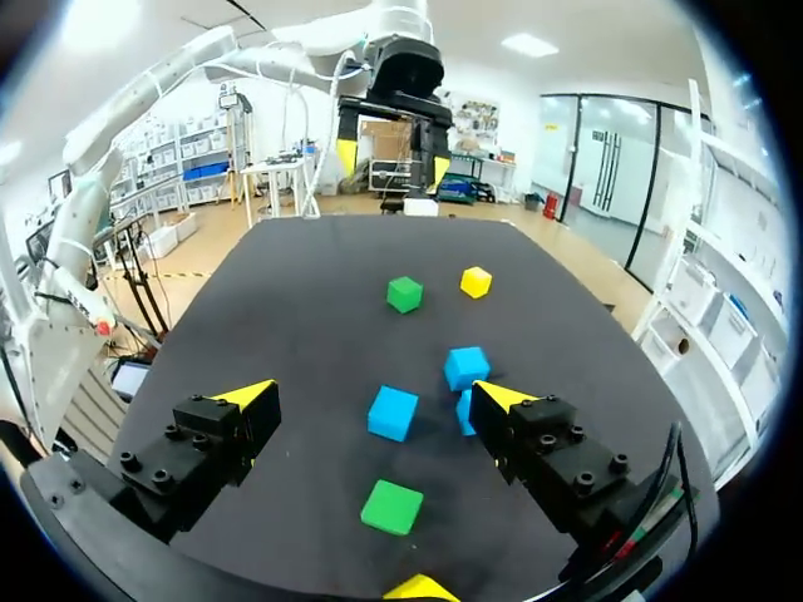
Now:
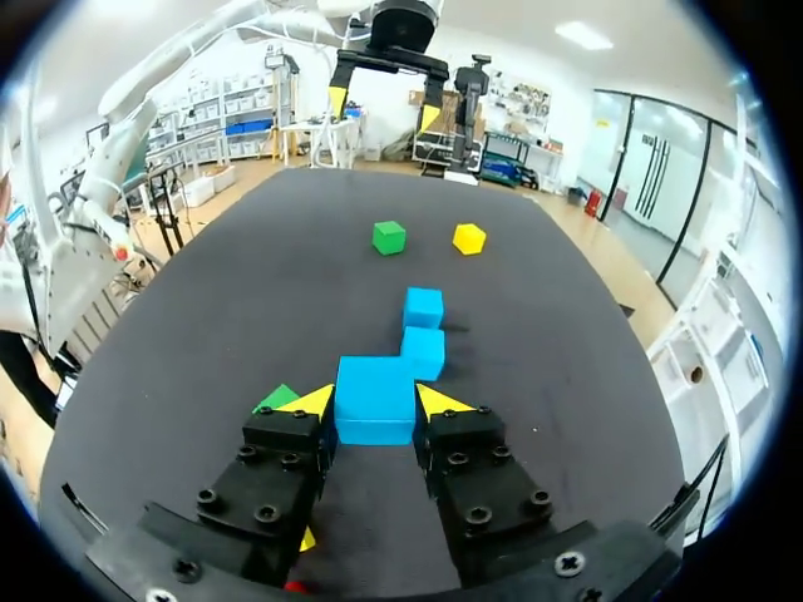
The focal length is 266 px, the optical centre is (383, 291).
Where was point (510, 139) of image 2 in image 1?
[463, 157]
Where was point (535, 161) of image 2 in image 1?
[489, 174]
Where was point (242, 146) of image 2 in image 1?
[200, 191]
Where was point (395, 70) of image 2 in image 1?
[397, 117]
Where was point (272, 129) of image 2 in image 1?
[229, 172]
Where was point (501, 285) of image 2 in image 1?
[515, 323]
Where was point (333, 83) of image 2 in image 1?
[341, 136]
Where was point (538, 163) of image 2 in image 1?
[493, 176]
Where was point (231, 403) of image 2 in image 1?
[311, 503]
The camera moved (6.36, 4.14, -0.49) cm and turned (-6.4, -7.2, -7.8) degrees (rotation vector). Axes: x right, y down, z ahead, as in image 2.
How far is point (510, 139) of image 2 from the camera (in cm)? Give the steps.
In image 1: (463, 157)
Lens distortion: too large to triangulate
Depth by eye ≈ 328.1 cm
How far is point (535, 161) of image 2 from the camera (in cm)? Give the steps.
In image 1: (489, 174)
Lens distortion: too large to triangulate
Depth by eye ≈ 368.9 cm
